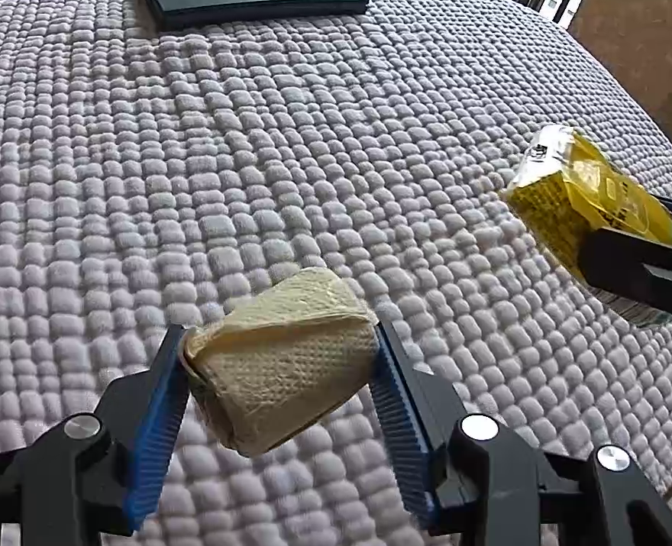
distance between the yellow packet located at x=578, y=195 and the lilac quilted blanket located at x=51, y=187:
8.0 in
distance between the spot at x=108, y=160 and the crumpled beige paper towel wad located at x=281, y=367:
5.8 in
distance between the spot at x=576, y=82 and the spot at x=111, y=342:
16.0 in
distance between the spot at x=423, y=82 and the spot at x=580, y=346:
7.4 in
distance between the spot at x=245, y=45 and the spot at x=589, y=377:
10.3 in
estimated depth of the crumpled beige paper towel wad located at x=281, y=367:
3.9 in
